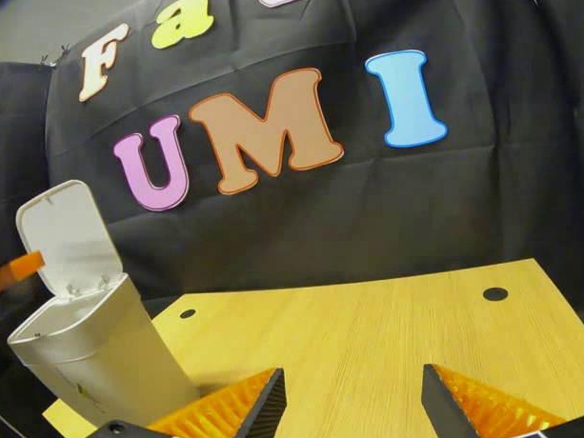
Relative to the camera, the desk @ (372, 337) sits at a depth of 0.523 m.
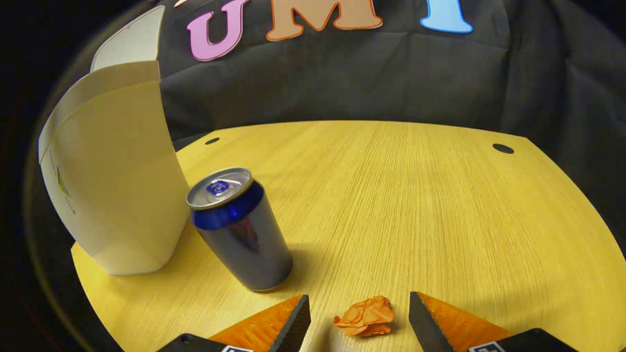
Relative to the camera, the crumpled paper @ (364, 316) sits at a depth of 0.124 m.
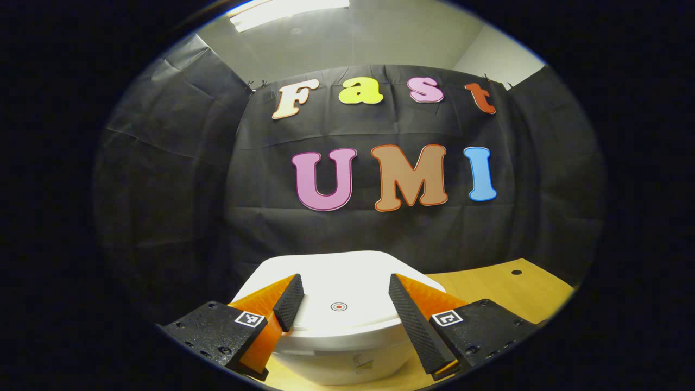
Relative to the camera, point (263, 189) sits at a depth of 0.774 m.
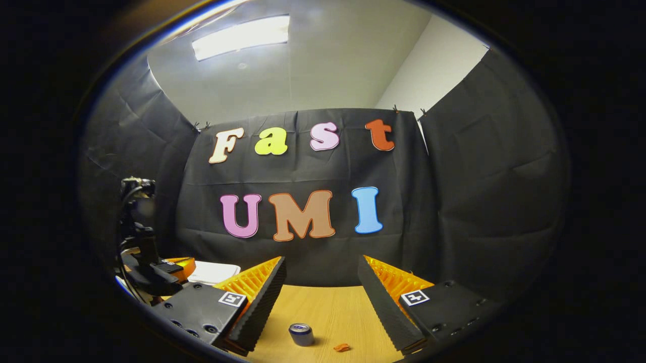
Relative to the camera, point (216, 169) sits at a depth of 1.008 m.
